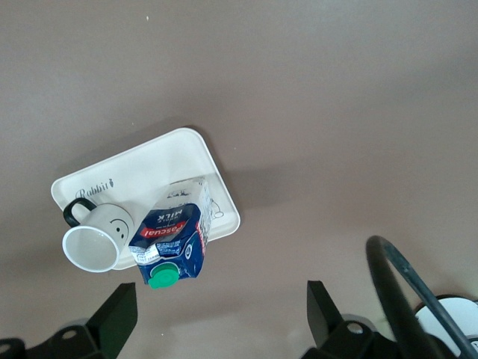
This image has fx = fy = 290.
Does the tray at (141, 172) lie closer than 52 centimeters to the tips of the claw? Yes.
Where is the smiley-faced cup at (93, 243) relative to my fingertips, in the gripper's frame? 25.5 centimeters left / 9.7 centimeters down / 35.6 centimeters forward.
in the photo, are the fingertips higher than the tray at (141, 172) No.
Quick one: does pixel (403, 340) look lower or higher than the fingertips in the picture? Lower.
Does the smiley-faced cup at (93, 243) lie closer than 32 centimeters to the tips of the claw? No.
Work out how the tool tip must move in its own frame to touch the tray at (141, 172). 16.1 centimeters left / 3.4 centimeters up / 35.2 centimeters forward.
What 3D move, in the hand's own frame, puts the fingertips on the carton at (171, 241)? 6.6 centimeters left / 2.9 centimeters down / 16.2 centimeters forward.
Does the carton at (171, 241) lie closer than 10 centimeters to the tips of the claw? No.
